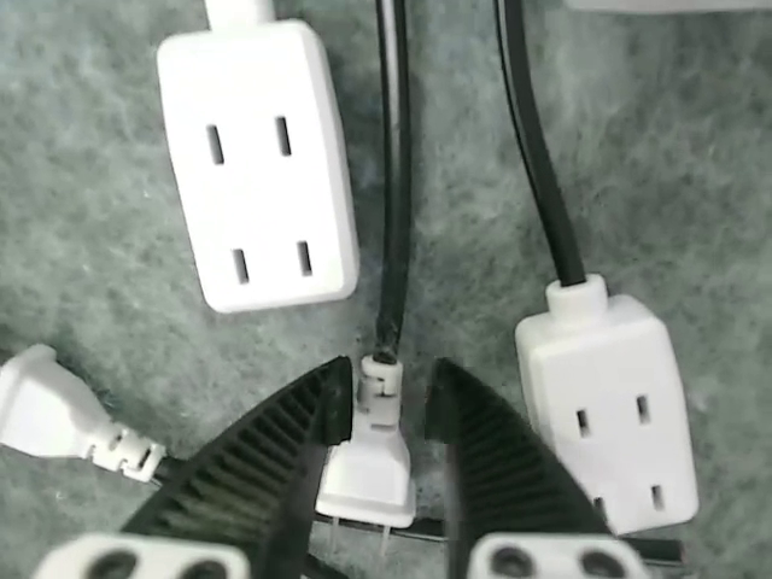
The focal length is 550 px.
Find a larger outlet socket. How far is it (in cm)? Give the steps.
Position in the image: (259, 163)
Endpoints: (173, 165), (343, 139)
Apparent span = sqrt((343 - 173)**2 + (165 - 139)**2) = 172 px
Actual span ~ 3.3 cm
Depth = focal length * actual span / apparent span = 550 * 3.3 / 172 = 10.6 cm
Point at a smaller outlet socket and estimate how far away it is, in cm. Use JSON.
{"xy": [609, 404], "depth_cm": 11.5}
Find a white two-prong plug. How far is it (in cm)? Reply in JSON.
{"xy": [364, 463], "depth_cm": 12.3}
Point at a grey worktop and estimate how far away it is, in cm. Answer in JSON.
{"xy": [85, 205], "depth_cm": 12.6}
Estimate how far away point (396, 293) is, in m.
0.12
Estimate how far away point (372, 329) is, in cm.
13.3
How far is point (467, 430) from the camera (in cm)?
10.3
